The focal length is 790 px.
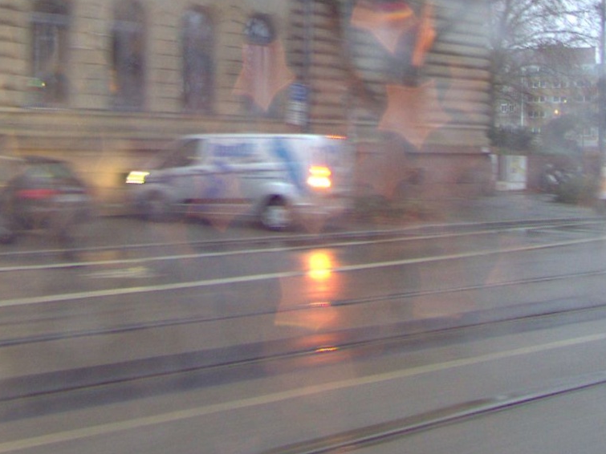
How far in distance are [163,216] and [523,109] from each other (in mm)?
21808

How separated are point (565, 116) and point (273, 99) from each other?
824 inches

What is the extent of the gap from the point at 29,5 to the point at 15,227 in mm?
7266

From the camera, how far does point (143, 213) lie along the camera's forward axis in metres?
17.2

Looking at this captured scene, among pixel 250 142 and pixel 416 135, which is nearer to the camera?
pixel 250 142

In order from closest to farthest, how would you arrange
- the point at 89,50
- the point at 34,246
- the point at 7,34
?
the point at 34,246, the point at 7,34, the point at 89,50

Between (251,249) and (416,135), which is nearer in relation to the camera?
(251,249)

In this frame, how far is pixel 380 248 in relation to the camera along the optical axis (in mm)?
18727

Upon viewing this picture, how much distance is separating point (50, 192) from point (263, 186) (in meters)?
4.79

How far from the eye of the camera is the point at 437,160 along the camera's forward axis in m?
27.8

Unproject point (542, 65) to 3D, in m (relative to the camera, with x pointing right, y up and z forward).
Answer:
(10.16, 6.75, 35.53)

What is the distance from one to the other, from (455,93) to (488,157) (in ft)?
21.1

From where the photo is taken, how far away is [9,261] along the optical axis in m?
10.1

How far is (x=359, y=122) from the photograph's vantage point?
25.6m

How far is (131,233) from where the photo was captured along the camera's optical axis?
44.8ft

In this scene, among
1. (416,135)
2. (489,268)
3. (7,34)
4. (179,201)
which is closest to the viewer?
(489,268)

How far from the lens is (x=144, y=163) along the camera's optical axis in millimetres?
17266

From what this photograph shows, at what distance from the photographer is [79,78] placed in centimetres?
1945

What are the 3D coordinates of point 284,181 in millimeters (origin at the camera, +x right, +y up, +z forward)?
(-399, 865, 15916)

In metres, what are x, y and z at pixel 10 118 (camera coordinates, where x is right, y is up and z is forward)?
(-7.05, 2.48, 18.20)

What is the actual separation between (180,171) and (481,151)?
1538 cm

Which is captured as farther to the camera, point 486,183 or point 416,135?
point 486,183

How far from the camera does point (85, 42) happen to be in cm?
1945
